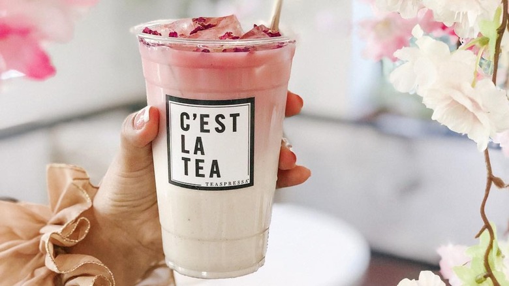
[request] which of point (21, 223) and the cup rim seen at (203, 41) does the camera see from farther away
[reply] point (21, 223)
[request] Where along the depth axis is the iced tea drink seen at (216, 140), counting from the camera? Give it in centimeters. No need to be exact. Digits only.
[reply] 47
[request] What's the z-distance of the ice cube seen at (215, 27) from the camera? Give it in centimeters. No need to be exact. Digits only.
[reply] 48
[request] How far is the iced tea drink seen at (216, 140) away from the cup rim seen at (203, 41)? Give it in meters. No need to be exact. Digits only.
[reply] 0.06
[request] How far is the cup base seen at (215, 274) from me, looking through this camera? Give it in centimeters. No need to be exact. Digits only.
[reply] 50
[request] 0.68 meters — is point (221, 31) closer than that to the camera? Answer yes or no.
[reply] yes
